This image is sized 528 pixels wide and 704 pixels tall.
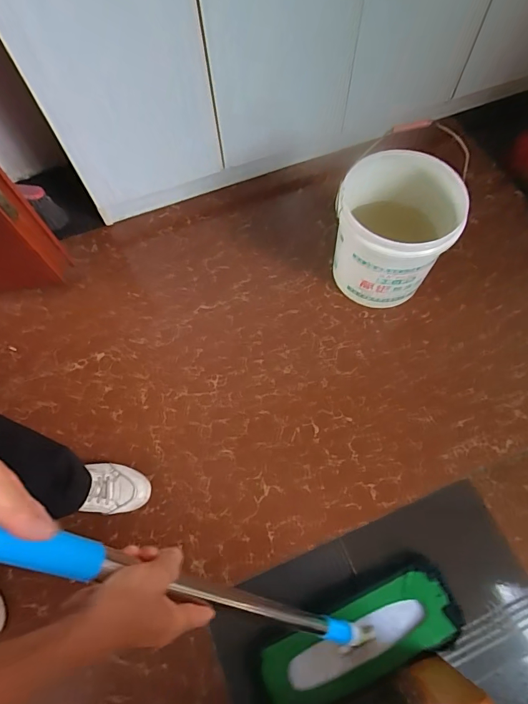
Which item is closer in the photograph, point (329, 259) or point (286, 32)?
point (286, 32)

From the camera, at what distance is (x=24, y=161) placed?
116.9 cm

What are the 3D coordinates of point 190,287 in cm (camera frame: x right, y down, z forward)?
(-19.5, -17.0, 104.4)

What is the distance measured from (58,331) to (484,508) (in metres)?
1.053

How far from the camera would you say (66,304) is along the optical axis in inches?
41.05

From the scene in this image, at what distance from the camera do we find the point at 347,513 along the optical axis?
2.638 ft

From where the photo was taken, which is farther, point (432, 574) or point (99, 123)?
point (99, 123)

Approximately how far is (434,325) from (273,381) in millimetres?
424

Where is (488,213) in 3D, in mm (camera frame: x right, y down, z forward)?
(647, -398, 1141)

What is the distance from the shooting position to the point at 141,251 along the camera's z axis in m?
1.114

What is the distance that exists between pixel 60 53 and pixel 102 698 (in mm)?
1161

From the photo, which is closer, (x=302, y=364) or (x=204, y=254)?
(x=302, y=364)

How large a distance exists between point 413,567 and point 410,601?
0.182 ft

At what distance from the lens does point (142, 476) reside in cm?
84.1

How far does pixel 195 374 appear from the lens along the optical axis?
947mm

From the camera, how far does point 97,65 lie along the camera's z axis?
758 millimetres

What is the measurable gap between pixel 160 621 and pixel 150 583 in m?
0.029

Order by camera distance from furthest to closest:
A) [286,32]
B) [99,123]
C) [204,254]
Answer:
1. [204,254]
2. [99,123]
3. [286,32]

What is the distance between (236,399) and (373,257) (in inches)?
17.08

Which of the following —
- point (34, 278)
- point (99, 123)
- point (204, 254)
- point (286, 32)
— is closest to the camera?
point (286, 32)

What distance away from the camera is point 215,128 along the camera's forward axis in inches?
38.87

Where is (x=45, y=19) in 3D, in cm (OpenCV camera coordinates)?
(-38.0, -57.9, 69.0)

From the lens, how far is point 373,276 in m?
0.893
